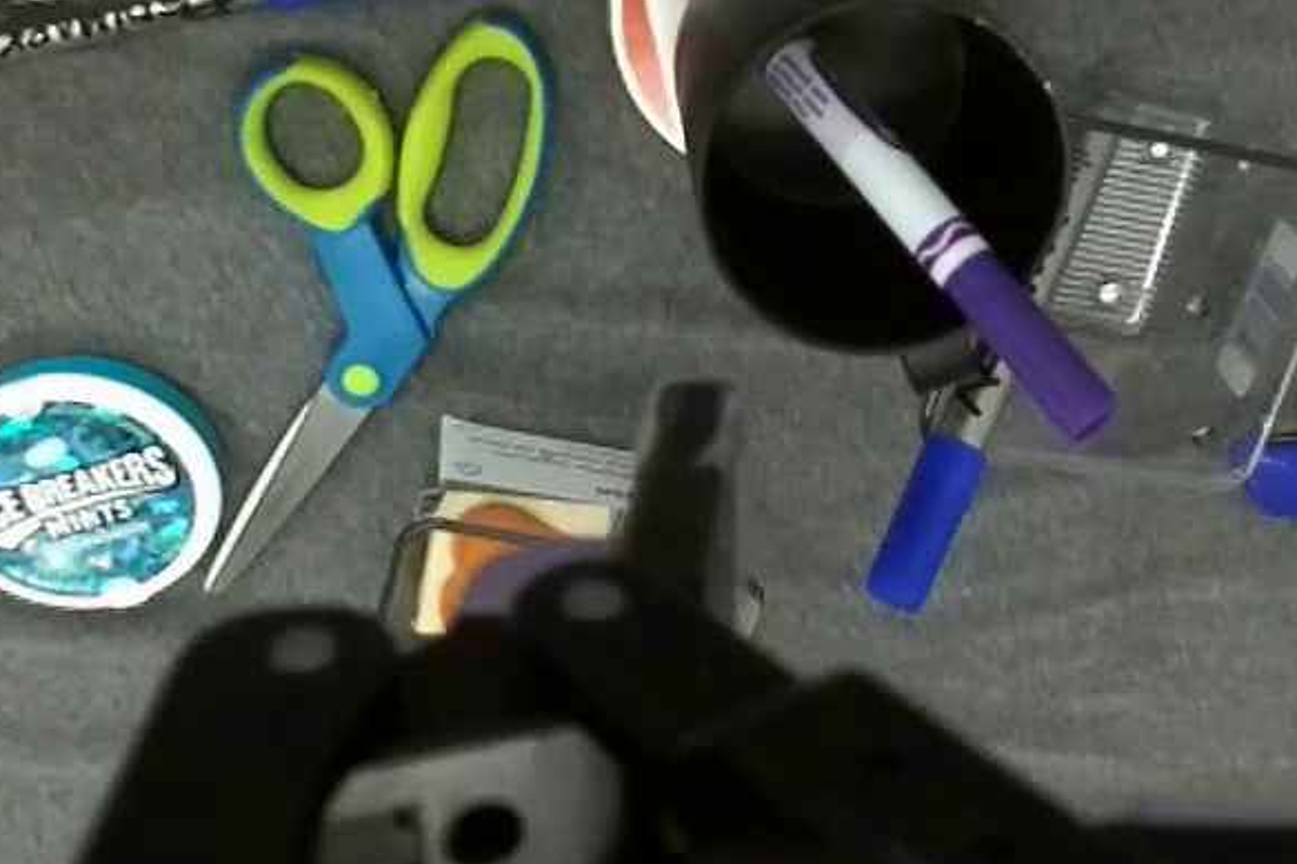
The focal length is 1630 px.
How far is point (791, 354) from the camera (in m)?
0.520
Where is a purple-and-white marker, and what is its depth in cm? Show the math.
Pixel: (905, 196)
Opposite edges: (782, 49), (1100, 429)
Size in pixels = sqrt((1100 - 782)**2 + (429 - 49)**2) = 496 px
Actual size ~ 11.2 cm
Distance = focal length * actual size / size in pixels = 1630 * 11.2 / 496 = 36.8 cm
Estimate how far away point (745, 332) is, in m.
0.515
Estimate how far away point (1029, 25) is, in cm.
48.1
